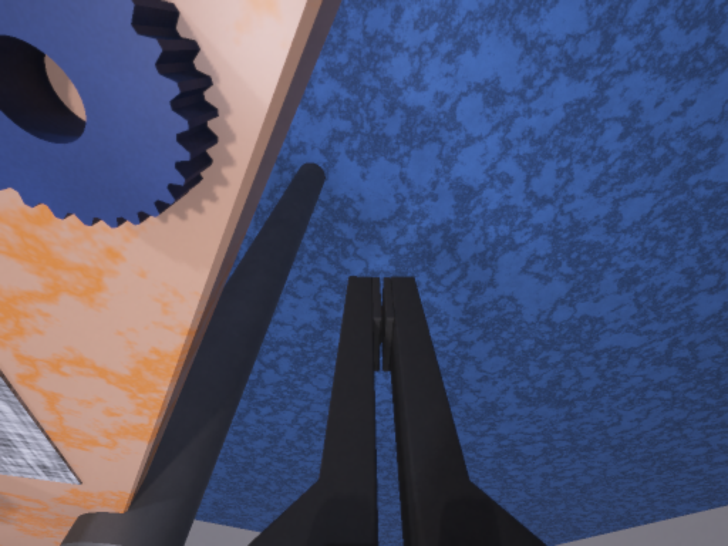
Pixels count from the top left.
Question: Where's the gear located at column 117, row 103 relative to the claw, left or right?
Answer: Easy: left.

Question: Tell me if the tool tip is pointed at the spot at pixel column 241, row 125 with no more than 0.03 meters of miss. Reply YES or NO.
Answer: NO.

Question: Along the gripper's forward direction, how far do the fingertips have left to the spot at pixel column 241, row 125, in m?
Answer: 0.011 meters more.

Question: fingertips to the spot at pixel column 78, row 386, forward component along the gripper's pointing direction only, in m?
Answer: Roughly 0.012 meters.

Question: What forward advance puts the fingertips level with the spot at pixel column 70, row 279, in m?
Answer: 0.012 meters forward.

